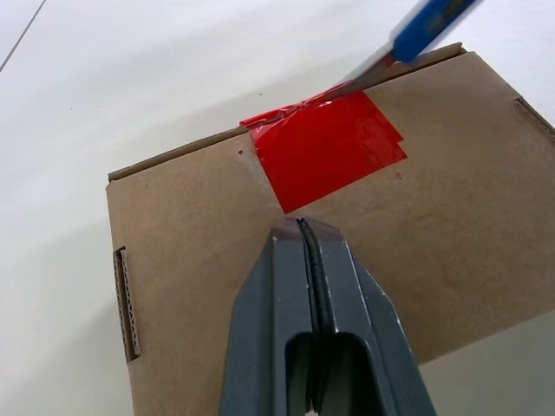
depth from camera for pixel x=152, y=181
123 millimeters.

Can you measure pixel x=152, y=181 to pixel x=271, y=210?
46 millimeters.

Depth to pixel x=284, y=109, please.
135 millimeters.

